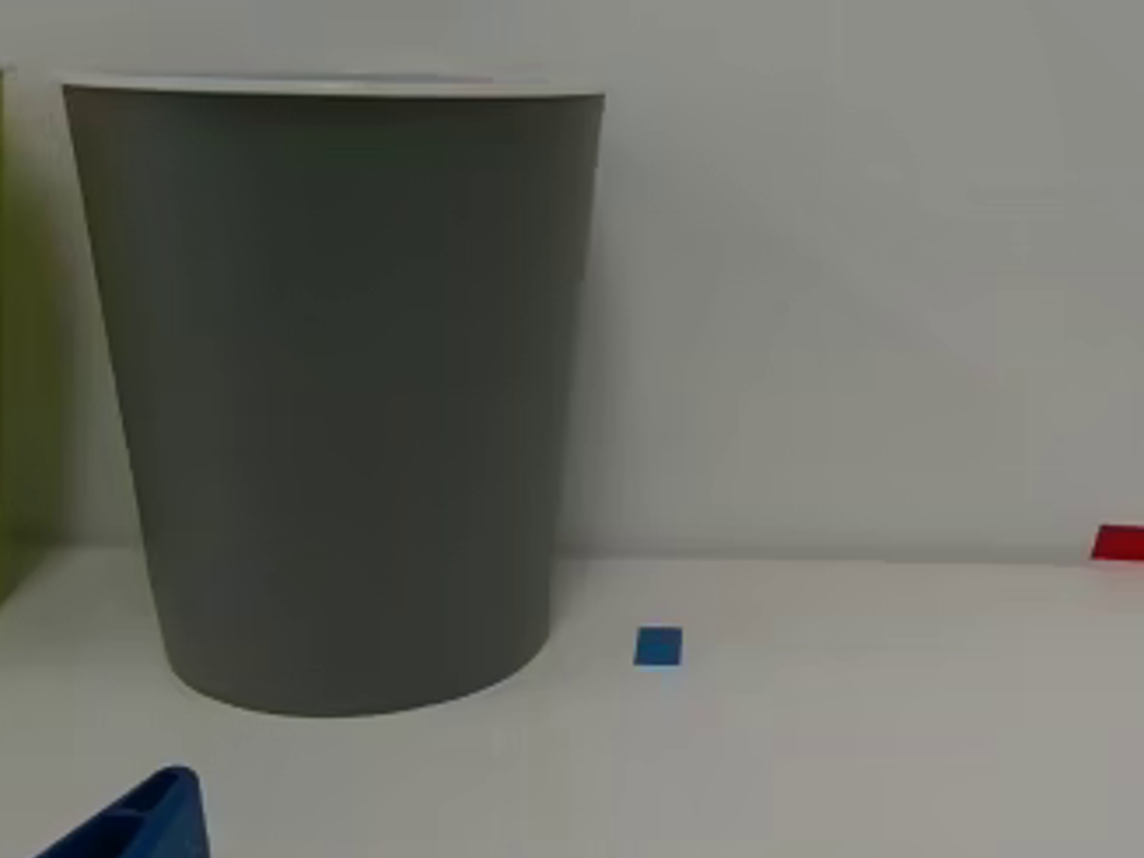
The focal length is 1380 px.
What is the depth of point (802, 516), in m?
0.691
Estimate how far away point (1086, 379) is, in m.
0.677
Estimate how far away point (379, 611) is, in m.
0.502
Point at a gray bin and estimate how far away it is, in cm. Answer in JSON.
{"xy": [341, 379], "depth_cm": 46.9}
